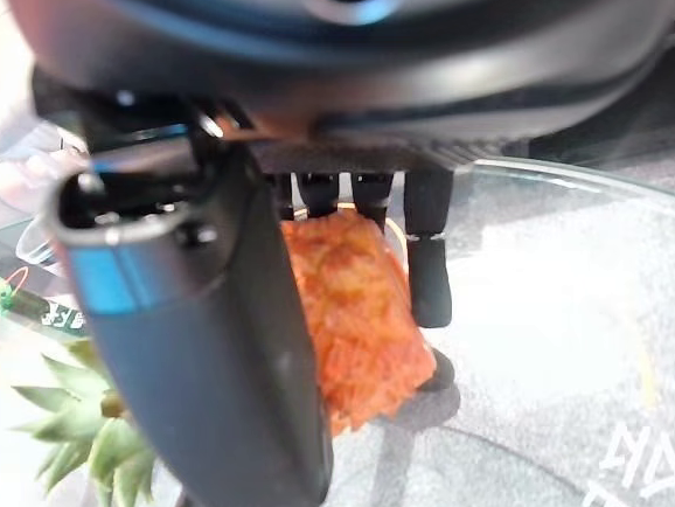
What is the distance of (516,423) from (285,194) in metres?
0.15

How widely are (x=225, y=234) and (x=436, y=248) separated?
102 millimetres

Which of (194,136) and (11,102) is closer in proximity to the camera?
(194,136)

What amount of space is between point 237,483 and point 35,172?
0.74 m

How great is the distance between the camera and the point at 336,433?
108mm

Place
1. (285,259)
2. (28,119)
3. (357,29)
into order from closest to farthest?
(357,29), (285,259), (28,119)

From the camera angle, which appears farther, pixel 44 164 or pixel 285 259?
pixel 44 164

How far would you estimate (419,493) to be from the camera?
0.17m

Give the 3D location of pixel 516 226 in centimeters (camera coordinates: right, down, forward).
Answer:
(10.5, -1.6, 21.0)

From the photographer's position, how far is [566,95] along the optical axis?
5.0 cm

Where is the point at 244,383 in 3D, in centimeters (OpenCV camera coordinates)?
(-1.5, 2.1, 5.6)

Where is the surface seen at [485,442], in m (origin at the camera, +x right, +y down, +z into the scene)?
(0.070, 0.090, 0.165)

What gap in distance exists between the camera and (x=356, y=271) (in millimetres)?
128

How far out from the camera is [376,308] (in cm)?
12.5

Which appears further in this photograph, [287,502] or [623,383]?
[623,383]

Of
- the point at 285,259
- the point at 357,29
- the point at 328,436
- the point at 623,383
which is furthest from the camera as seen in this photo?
the point at 623,383

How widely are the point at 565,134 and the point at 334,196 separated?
1.748ft

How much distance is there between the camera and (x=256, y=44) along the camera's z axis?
0.135ft

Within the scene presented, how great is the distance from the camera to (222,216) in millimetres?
48

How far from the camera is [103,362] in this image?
0.176 ft

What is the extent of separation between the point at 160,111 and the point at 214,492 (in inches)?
2.65

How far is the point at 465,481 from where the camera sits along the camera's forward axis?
6.34 inches

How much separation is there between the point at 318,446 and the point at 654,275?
0.602 feet
